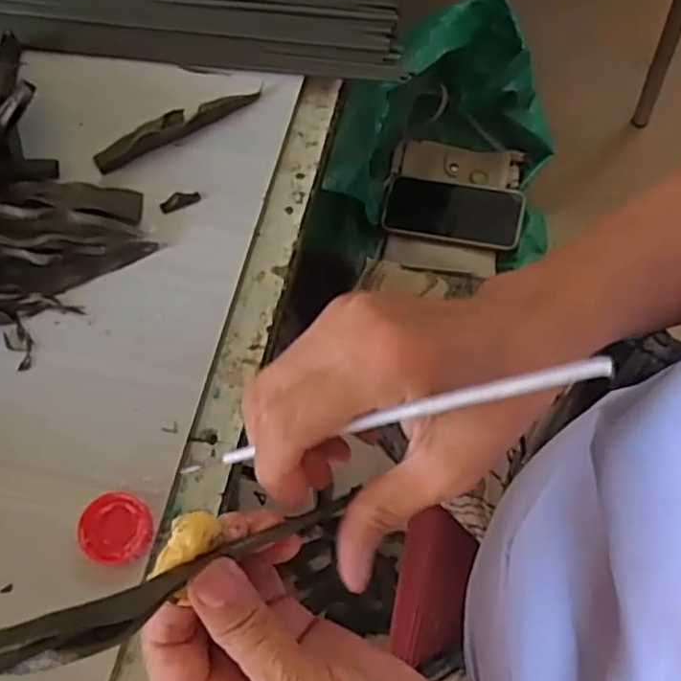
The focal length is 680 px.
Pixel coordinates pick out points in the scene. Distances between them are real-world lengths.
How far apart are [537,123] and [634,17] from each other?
996mm

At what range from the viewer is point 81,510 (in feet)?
1.091

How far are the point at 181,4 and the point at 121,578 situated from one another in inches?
13.98

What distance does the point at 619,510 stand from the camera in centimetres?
29.3

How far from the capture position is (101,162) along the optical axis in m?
0.407

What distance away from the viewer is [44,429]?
0.348m

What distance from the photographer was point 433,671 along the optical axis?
0.507m

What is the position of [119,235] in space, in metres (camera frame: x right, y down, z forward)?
(-0.123, -0.059, 0.380)

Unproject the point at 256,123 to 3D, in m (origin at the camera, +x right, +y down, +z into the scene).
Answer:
(-0.052, -0.133, 0.418)

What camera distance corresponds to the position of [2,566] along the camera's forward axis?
32.2 centimetres

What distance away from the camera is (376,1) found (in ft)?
1.448

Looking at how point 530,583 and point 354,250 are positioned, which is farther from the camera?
point 354,250

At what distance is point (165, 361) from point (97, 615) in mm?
172

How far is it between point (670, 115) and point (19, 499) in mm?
1307

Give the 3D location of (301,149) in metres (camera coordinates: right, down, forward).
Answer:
(-0.025, -0.119, 0.427)

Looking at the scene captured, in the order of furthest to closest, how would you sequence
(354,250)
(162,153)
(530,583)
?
(354,250)
(162,153)
(530,583)

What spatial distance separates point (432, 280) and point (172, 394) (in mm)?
273

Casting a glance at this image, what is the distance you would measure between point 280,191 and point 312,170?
24 mm

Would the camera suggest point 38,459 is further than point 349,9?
No

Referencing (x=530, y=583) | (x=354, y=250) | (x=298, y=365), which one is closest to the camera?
(x=298, y=365)

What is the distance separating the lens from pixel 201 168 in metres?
0.404

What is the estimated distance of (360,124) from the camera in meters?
0.676
